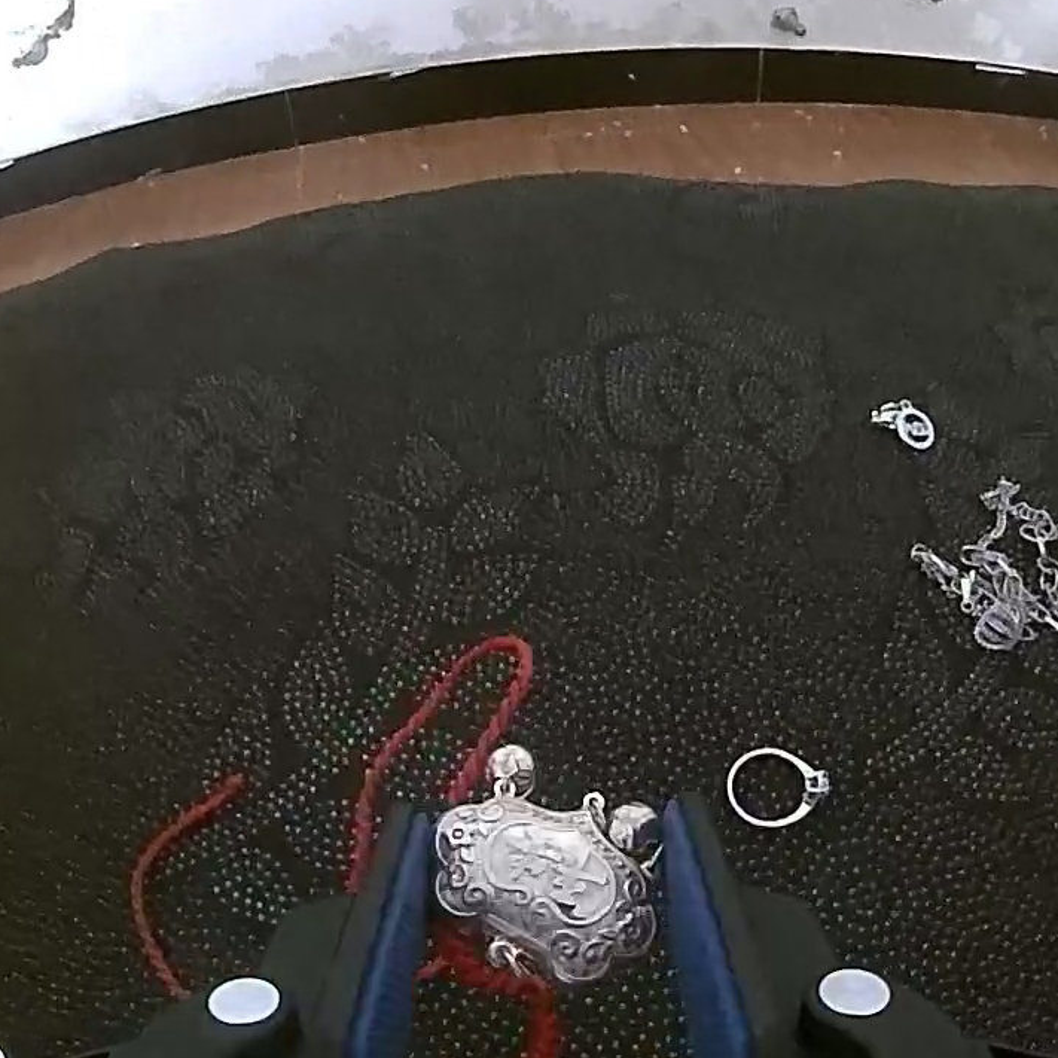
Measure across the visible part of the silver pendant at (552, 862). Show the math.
Real size ≈ 2.5 cm
Endpoints: (504, 967), (583, 798)
Size in pixels = √((583 - 504)² + (967 - 798)²) = 187 px
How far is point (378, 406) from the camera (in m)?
0.271
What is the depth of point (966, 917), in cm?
17.2
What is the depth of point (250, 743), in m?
0.204
